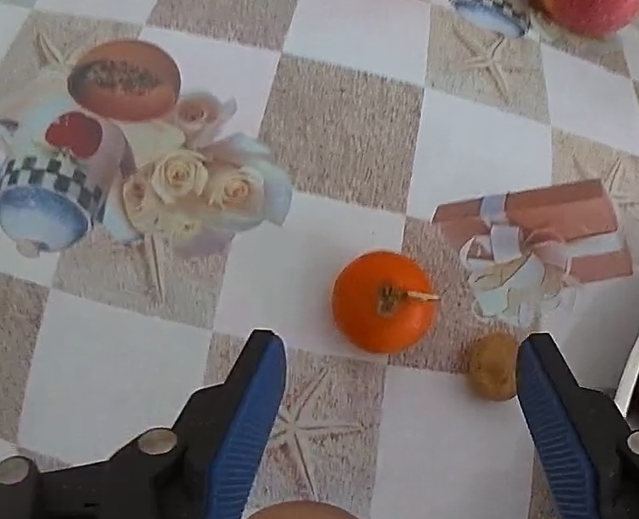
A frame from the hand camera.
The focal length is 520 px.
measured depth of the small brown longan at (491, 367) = 175 mm
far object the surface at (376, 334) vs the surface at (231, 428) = The surface at (376, 334)
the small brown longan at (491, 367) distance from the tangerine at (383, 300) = 48 mm
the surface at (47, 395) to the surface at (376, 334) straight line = 119 mm
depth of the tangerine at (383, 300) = 165 mm
